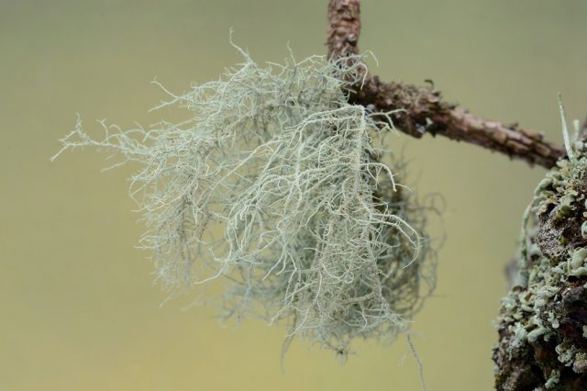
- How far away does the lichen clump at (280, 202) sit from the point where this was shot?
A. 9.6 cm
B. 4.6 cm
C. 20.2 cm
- C
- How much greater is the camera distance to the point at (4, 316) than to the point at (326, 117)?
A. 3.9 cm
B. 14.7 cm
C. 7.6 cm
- A
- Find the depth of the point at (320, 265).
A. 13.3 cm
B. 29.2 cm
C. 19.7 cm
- C
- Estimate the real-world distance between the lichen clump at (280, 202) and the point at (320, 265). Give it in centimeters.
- 1.5 cm
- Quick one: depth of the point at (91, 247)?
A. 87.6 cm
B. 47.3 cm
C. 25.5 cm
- C
